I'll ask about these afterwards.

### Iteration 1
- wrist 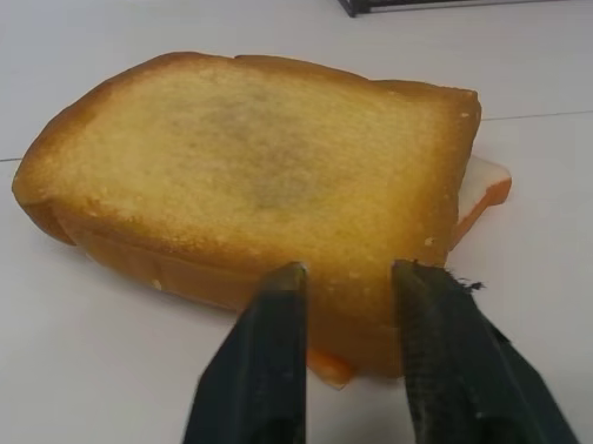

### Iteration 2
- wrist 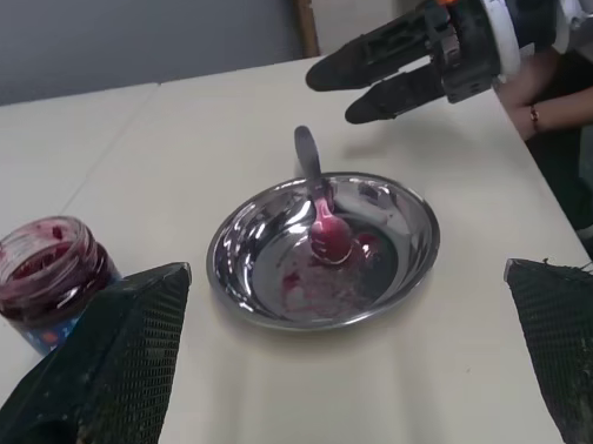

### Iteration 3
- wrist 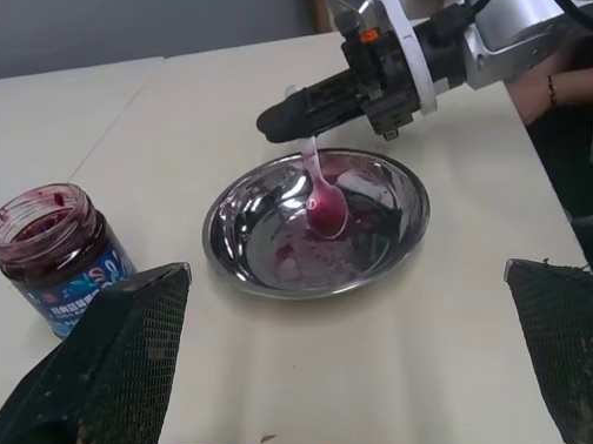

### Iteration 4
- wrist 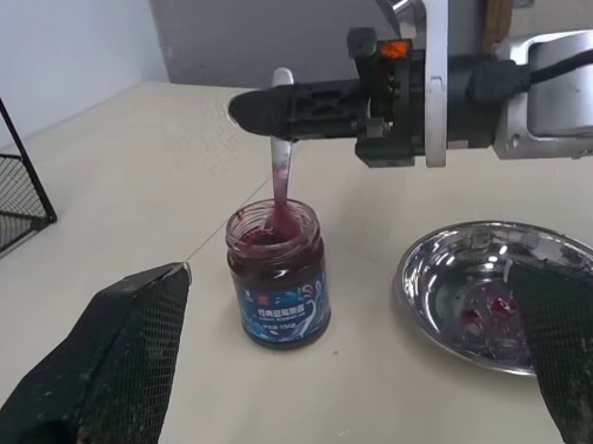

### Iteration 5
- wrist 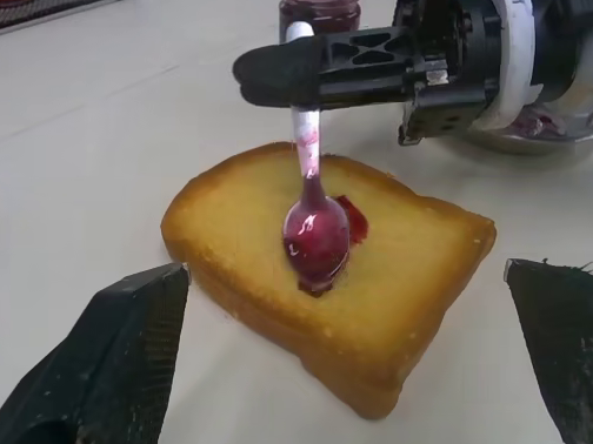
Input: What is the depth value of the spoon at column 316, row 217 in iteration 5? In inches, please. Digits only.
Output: 7.0
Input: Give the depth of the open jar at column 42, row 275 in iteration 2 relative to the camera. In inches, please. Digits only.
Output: 8.5
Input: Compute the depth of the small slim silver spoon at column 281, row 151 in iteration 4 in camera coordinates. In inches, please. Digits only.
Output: 10.2
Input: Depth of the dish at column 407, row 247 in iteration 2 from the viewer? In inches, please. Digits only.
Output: 11.1
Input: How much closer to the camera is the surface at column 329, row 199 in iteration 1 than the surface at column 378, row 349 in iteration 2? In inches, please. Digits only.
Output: 4.5
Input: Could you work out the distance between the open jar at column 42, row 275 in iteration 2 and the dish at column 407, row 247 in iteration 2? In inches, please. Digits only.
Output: 7.7
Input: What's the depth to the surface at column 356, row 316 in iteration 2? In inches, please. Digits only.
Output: 9.2
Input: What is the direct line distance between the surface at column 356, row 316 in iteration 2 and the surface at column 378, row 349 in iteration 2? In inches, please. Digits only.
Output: 0.9
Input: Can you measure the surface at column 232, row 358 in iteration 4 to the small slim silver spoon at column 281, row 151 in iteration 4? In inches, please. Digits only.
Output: 5.2
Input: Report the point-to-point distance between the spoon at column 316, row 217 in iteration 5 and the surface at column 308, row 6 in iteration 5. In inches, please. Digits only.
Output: 7.2
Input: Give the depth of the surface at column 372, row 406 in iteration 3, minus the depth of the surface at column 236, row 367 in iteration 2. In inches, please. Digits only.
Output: -1.5
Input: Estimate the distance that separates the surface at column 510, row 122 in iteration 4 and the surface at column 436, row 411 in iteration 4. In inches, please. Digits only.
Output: 6.0
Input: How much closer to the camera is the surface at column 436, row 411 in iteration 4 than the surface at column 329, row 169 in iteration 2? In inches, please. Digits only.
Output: 5.5
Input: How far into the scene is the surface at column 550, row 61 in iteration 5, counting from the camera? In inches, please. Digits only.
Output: 7.3
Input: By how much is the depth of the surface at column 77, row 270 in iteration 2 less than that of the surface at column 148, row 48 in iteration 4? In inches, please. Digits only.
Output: 23.8
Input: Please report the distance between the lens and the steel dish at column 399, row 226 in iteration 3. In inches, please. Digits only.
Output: 11.1
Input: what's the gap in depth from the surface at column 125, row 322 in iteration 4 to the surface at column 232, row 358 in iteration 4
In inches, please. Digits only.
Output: 8.6
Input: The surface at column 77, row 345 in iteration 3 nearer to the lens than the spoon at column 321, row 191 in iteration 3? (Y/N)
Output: Y
